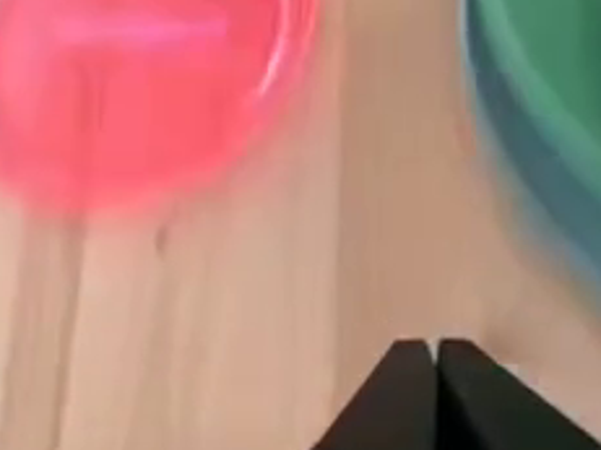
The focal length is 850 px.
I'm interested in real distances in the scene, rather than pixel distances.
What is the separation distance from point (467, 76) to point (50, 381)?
183 mm

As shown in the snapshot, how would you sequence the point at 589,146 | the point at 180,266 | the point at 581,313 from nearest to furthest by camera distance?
the point at 589,146 < the point at 581,313 < the point at 180,266

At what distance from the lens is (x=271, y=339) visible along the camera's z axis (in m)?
0.286

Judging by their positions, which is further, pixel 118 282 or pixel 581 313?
pixel 118 282

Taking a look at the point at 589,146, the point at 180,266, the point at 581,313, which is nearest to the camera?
the point at 589,146

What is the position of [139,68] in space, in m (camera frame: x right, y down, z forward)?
(-0.063, -0.062, 0.340)

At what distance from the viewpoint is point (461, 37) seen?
306mm

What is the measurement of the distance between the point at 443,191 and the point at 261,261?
0.222ft

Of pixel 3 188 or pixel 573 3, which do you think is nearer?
pixel 573 3

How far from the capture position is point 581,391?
0.253 m

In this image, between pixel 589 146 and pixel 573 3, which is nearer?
pixel 589 146

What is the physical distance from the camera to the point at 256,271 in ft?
0.970

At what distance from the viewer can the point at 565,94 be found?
243 mm

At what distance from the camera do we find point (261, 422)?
10.90 inches

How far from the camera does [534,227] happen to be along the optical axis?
0.903ft

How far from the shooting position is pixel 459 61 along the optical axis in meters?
0.304

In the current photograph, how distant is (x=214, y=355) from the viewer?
0.948 ft

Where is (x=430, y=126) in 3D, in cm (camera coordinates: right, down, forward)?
(4.6, -3.5, 29.8)

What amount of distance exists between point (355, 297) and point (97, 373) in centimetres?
9.4

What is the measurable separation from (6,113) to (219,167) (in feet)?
0.312

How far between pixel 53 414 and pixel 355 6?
0.186 m

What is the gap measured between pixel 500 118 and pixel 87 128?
0.510 ft

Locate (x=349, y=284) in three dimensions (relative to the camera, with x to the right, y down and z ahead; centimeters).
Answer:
(1.7, 2.0, 28.5)
